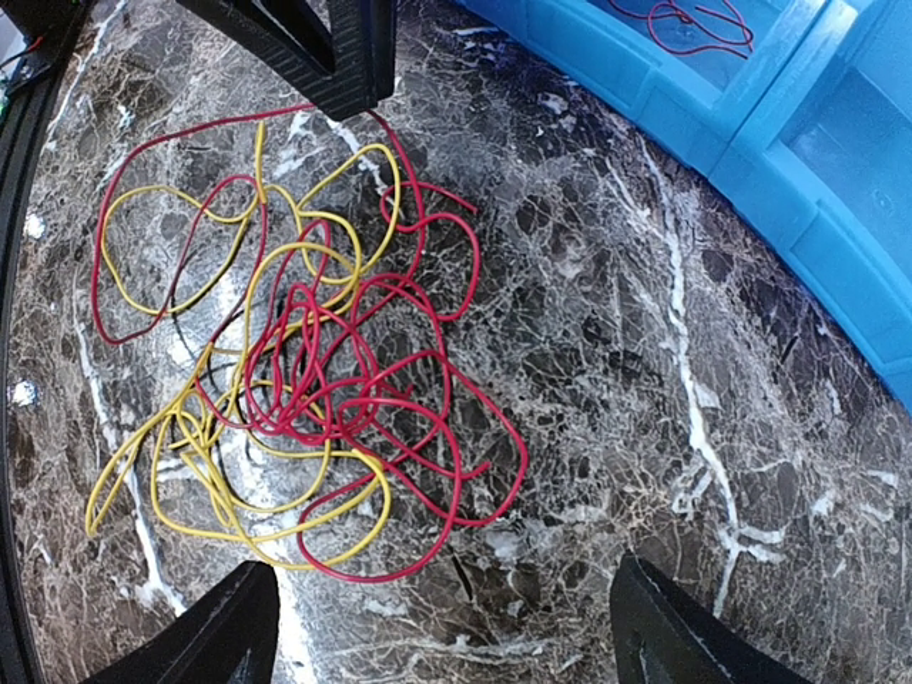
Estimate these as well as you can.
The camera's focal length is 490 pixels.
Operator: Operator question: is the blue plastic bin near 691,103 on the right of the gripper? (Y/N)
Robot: Y
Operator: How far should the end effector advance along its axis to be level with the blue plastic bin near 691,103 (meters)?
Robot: ~0.114 meters
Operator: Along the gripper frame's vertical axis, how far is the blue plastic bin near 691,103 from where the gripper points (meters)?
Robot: up: 0.103 meters
